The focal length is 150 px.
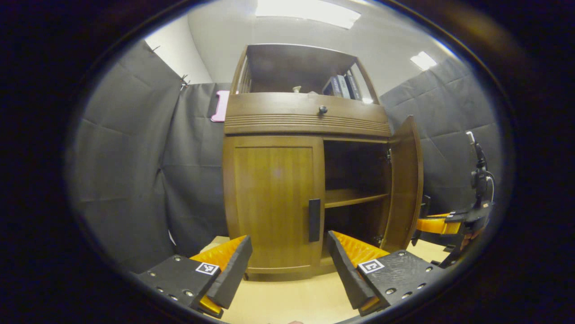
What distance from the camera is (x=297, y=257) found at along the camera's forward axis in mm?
419

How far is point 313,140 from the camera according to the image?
427mm

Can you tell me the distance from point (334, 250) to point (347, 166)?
748 millimetres

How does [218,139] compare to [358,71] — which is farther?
[218,139]

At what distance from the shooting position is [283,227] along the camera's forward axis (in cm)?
40.5

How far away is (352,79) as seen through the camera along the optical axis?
630 millimetres

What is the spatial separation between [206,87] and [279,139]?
1211 mm

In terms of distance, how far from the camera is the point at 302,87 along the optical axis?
82.0 centimetres

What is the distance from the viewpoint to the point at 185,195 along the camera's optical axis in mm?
787

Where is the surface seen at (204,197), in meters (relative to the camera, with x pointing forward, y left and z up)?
(0.851, 0.577, -0.264)

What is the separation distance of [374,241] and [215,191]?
3.398ft

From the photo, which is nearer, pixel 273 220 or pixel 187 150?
pixel 273 220

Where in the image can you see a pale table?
(292, 301)

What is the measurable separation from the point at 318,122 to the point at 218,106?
0.960 meters

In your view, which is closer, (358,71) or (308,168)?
(308,168)

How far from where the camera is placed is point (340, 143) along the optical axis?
0.509 m

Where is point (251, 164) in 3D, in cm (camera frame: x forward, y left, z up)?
(39.2, 10.1, 0.0)

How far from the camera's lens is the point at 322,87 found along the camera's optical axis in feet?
2.727

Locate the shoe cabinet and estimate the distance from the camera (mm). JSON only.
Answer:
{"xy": [305, 121], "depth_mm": 428}
